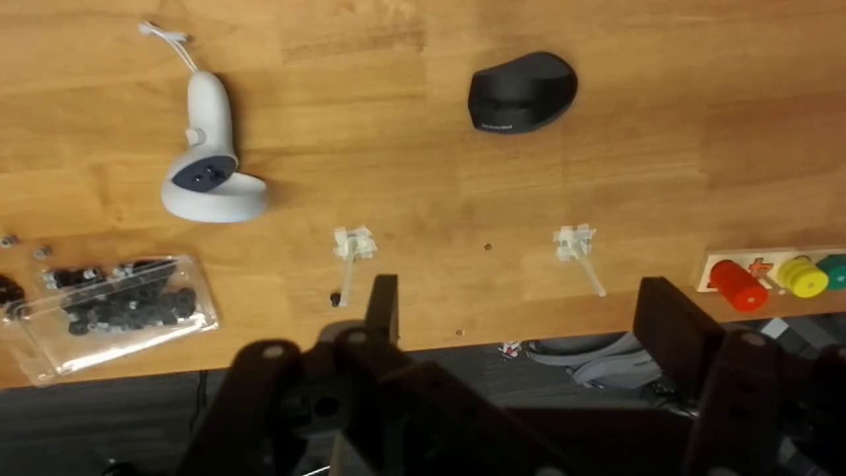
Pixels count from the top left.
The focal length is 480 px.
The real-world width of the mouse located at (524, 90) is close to 6.6 centimetres.
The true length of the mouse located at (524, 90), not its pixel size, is 10.2 centimetres.
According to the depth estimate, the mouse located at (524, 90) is 44.2 centimetres from the camera.
